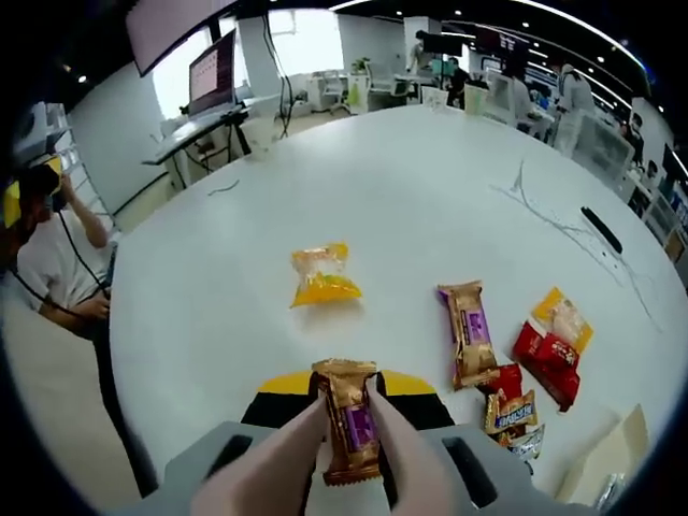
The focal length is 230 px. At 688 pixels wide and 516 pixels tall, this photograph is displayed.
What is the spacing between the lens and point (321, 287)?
16.0 centimetres

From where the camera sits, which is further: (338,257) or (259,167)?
(259,167)

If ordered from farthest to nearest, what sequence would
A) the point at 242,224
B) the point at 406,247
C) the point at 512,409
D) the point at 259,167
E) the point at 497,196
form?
the point at 259,167 > the point at 497,196 > the point at 242,224 > the point at 406,247 > the point at 512,409

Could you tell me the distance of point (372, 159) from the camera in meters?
0.33

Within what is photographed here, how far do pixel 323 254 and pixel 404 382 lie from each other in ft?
0.39

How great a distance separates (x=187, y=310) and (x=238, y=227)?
110 millimetres

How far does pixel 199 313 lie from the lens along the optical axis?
0.544 feet

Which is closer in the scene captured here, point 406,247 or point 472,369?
point 472,369

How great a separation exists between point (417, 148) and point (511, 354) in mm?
364

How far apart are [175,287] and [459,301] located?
0.26 meters

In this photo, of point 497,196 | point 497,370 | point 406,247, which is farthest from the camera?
point 497,196

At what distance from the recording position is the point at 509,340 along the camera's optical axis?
0.14 metres

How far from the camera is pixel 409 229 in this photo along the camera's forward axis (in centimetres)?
22.1

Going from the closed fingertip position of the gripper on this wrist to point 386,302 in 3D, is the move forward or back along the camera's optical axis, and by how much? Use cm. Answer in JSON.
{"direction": "forward", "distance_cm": 4.3}

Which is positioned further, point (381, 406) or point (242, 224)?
point (242, 224)

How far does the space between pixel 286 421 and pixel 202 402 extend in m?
0.11

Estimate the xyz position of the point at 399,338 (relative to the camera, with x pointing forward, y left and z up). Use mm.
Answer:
(152, -36, -51)

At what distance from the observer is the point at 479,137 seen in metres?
0.46

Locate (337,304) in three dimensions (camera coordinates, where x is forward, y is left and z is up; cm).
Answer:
(17.0, 0.8, -2.9)

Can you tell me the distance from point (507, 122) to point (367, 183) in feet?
6.15

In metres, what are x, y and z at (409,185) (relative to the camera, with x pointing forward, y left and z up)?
(0.276, -0.080, 0.105)

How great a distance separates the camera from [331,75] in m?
3.08

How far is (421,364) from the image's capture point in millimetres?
138

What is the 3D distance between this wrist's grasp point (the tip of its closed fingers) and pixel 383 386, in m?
0.04

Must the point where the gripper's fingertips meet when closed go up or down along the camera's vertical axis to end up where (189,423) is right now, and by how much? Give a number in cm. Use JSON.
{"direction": "down", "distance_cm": 6.0}

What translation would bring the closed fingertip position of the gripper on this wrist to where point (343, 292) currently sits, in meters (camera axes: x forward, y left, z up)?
(0.035, 0.014, 0.036)

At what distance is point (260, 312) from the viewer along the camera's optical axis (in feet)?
0.55
